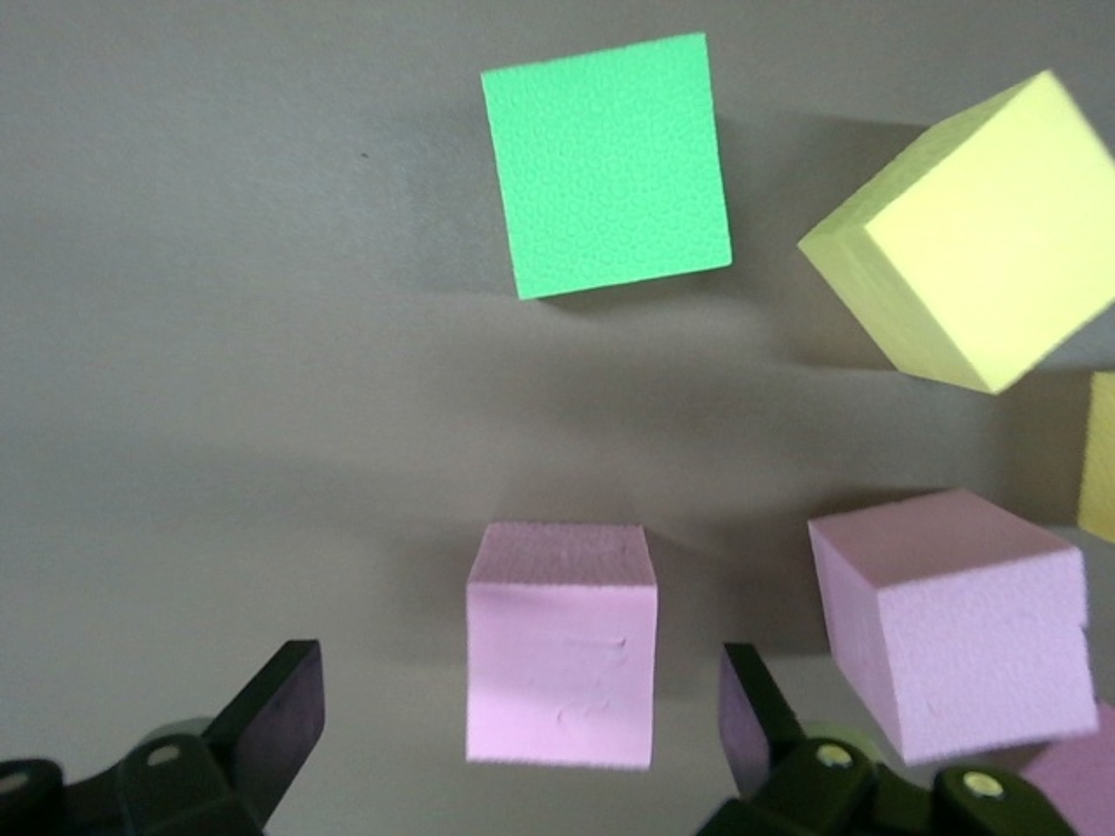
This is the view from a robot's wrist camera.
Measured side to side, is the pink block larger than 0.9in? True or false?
True.
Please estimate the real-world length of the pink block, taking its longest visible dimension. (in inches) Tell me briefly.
The actual length of the pink block is close to 3.2in.
